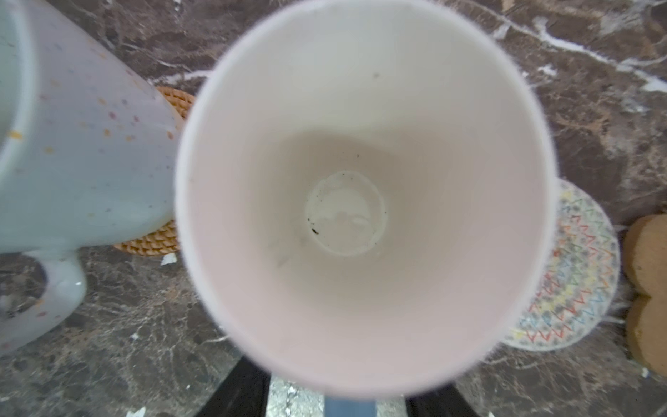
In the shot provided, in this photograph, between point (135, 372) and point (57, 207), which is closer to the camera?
point (57, 207)

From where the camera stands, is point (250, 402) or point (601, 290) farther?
point (601, 290)

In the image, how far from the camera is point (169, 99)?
16.3 cm

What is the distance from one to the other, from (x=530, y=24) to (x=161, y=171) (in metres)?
0.254

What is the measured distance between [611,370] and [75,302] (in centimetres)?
30.8

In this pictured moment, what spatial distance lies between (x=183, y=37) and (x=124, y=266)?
0.155m

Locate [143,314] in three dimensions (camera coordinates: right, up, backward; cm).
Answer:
(-12.5, -6.5, -15.8)

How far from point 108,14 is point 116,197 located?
166 mm

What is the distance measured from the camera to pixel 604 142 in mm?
165

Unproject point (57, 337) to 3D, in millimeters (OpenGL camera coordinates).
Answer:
(-182, -80, -158)

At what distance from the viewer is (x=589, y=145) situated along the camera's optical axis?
16.4cm

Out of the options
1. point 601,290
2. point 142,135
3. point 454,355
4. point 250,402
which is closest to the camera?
point 454,355

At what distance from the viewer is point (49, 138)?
0.070 m

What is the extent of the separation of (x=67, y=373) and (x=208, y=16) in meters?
0.245

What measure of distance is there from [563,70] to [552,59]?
1.1 centimetres

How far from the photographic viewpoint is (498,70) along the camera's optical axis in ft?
0.180

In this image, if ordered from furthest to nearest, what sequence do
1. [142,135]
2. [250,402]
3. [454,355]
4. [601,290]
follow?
1. [601,290]
2. [142,135]
3. [250,402]
4. [454,355]

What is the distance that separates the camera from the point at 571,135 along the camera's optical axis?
6.50 inches

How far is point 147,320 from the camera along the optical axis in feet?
0.518

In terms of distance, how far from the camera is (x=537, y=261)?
1.99 inches

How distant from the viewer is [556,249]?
15.3 centimetres

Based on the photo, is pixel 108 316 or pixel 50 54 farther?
pixel 108 316

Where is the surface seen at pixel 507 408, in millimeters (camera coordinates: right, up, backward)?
(111, -120, -153)
